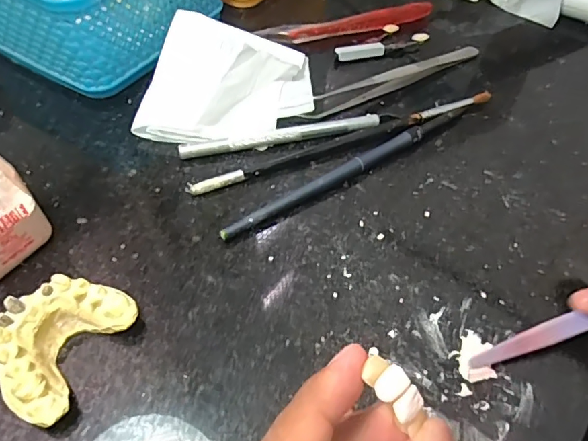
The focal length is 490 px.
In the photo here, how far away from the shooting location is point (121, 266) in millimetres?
228

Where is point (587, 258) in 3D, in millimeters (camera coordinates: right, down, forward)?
(143, 19, 234)

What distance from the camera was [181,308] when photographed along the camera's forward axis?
0.714ft

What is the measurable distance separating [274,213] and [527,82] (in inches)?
7.90

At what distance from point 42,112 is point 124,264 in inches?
4.89

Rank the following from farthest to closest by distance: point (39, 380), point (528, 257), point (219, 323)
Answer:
1. point (528, 257)
2. point (219, 323)
3. point (39, 380)

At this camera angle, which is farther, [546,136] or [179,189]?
[546,136]

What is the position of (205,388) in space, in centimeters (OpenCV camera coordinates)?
(-3.5, 6.8, 19.7)

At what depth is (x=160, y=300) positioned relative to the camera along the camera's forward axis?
0.219 m

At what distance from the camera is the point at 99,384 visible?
19.6 centimetres

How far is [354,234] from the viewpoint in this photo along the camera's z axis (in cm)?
24.3

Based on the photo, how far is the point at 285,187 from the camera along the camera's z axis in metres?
0.260

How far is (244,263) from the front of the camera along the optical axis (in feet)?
0.758

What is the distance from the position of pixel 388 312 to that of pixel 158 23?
224 millimetres

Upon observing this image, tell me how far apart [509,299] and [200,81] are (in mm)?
207

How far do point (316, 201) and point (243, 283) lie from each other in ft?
0.201

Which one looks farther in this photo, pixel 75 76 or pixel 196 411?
pixel 75 76

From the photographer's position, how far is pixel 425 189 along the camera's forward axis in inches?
10.26

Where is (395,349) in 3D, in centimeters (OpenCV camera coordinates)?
(4.3, 5.5, 20.7)

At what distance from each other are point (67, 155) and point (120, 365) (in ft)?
0.418

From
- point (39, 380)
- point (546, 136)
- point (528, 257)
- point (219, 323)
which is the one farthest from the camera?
point (546, 136)

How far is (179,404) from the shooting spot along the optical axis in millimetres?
192
